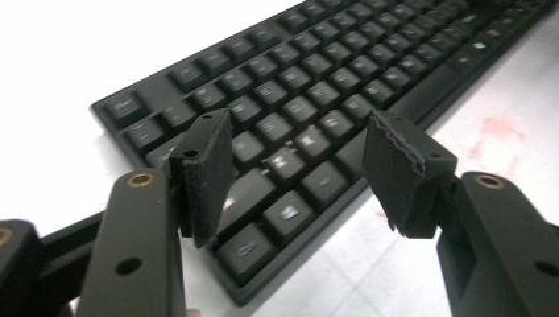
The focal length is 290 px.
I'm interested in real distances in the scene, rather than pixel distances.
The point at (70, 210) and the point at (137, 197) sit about 9.7 centimeters from each other.
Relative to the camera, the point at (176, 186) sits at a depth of 8.1 centimeters.
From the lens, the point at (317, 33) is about 19.1 centimeters away.
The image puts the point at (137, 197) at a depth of 7.0 centimeters.
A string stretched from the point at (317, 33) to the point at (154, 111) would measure 11.6 centimeters.
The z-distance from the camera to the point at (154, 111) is 15.1 centimeters.
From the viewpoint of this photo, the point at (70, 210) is 13.8 centimeters away.
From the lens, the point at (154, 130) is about 14.2 centimeters away.
